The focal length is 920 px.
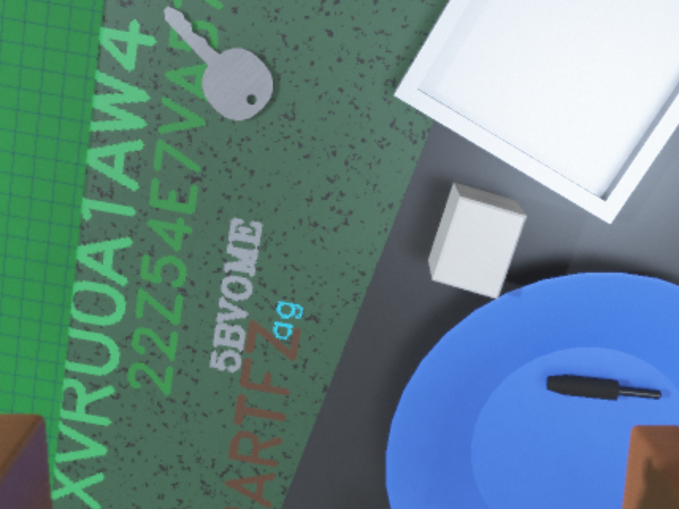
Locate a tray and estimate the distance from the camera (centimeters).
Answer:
(584, 30), 34.8 centimeters

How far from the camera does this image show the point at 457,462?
39.1 centimetres

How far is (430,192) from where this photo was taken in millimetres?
370

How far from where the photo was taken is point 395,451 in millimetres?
377

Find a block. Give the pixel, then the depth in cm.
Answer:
(476, 240), 34.1 cm

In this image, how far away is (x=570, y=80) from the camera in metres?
0.353

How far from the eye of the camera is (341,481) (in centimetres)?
40.3

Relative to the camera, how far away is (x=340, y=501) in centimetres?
40.6

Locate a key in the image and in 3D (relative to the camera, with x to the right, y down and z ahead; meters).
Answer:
[227,73], at (-0.043, -0.070, 0.359)

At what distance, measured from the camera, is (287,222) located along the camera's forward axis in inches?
14.79

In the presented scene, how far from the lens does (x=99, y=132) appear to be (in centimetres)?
37.0

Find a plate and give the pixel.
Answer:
[570, 452]

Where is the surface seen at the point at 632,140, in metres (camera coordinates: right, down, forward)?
(0.114, -0.044, 0.358)

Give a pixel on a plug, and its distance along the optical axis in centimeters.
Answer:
[595,387], 37.4 centimeters
